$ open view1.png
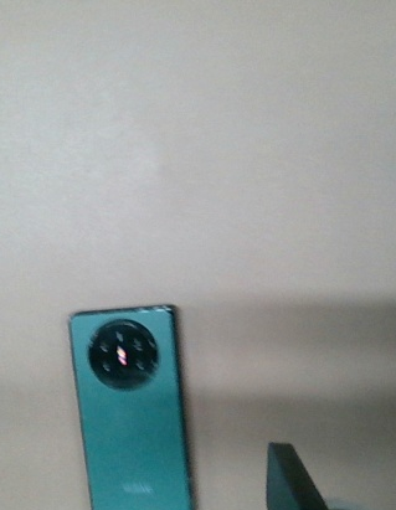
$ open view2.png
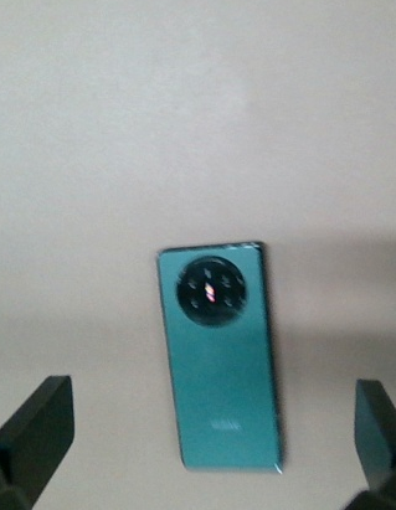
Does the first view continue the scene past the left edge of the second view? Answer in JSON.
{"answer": "no"}
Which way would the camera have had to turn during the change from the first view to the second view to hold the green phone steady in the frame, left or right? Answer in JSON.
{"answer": "right"}
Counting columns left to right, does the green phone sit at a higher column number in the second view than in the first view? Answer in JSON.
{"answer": "yes"}
